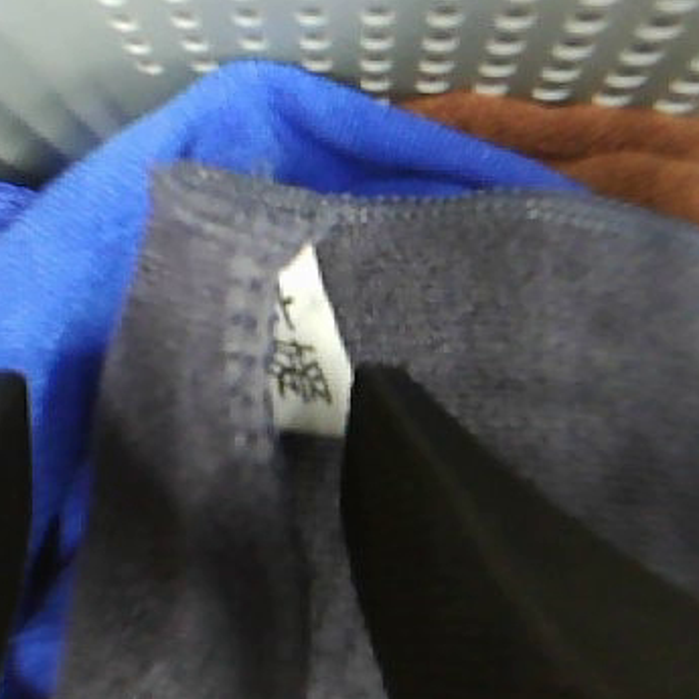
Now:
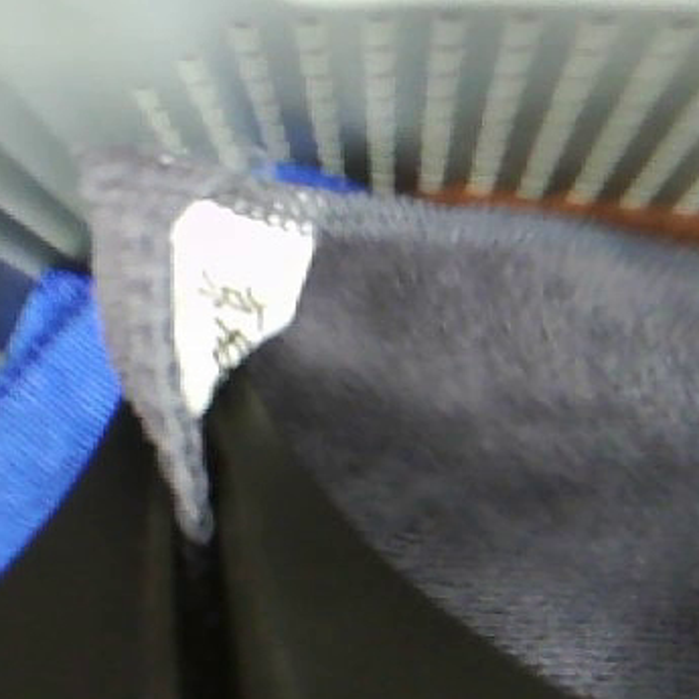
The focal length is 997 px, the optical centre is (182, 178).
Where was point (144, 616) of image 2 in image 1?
on the gripper
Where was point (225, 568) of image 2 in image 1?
on the gripper
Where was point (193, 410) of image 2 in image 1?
moved
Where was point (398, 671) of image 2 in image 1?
on the gripper
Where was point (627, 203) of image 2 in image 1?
[656, 124]
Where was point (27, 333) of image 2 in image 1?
out of view
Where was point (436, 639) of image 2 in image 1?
on the gripper
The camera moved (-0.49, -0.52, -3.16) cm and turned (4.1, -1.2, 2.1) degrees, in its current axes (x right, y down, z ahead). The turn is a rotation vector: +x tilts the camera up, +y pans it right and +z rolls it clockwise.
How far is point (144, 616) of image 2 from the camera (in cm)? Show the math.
Match in image 1: it moves with the camera, so can't triangulate
Estimated depth: about 6.9 cm
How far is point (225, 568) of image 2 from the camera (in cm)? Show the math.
Match in image 1: it moves with the camera, so can't triangulate
Estimated depth: about 7.9 cm
